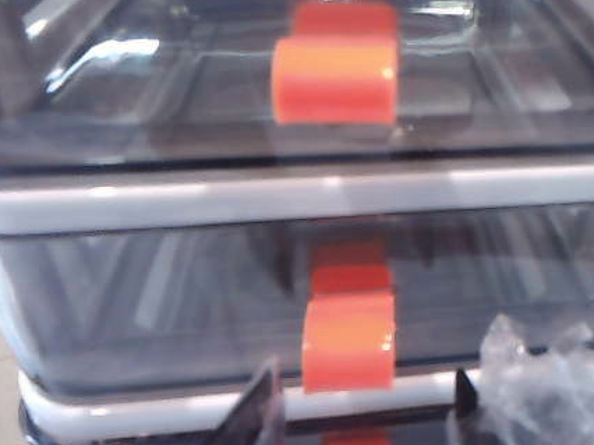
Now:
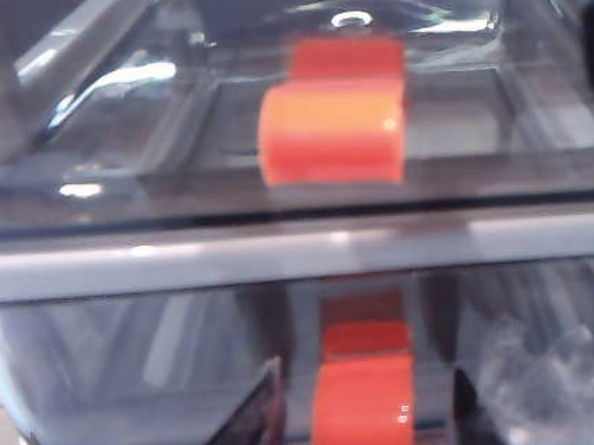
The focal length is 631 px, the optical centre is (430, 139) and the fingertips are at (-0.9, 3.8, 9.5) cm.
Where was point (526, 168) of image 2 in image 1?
[500, 126]
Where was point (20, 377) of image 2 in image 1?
[23, 309]
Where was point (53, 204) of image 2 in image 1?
[56, 147]
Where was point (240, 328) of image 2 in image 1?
[229, 271]
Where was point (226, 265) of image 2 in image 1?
[225, 205]
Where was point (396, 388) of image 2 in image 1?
[380, 321]
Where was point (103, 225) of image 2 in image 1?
[106, 165]
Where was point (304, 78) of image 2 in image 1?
[307, 34]
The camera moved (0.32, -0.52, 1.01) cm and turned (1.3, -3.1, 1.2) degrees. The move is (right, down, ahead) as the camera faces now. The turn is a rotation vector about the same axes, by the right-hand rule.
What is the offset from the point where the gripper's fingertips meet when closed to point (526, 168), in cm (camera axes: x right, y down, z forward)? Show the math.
In image 1: (500, 126)
Lens distortion: small
Corrected for the turn = (500, 126) rotated by (-1.3, 3.1, -1.2) degrees = (535, 138)
Disparity in y = 138 - 168 = -30 px
Pixels from centre = 138 - 139 = -1 px
Depth = (focal length × move down - pixels from centre × move ahead) / disparity = (631 × (-0.52) - (-1) × 1.01) / (-30) = (-328.12 - (-1.01)) / (-30) = -327.11 / (-30) = 10.9 cm
Right of the camera = (x - centre x) × depth / focal length = (526 - 430) × 10.9 / 631 = 1.7 cm
Down from the camera = (y - centre y) × depth / focal length = (168 - 139) × 10.9 / 631 = 0.5 cm
Offset = (right, down, depth) - fingertips = (1.7, 0.5, 10.9) - (-0.9, 3.8, 9.5) = (2.6, -3.3, 1.4) cm
Between the fingers? no
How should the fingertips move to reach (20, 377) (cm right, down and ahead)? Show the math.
In image 1: (23, 309)
Lens distortion: small
Corrected for the turn = (23, 309) rotated by (-1.3, 3.1, -1.2) degrees = (71, 327)
Disparity in x = 71 - 20 = 51 px
Pixels from centre = 71 - 430 = -359 px
Depth = (focal length × move right - pixels from centre × move ahead) / disparity = (631 × 0.32 - (-359) × 1.01) / 51 = (201.92 - (-362.59)) / 51 = 564.51 / 51 = 11.1 cm
Right of the camera = (x - centre x) × depth / focal length = (20 - 430) × 11.1 / 631 = -7.2 cm
Down from the camera = (y - centre y) × depth / focal length = (377 - 139) × 11.1 / 631 = 4.2 cm
Offset = (right, down, depth) - fingertips = (-7.2, 4.2, 11.1) - (-0.9, 3.8, 9.5) = (-6.3, 0.4, 1.6) cm
Between the fingers? no
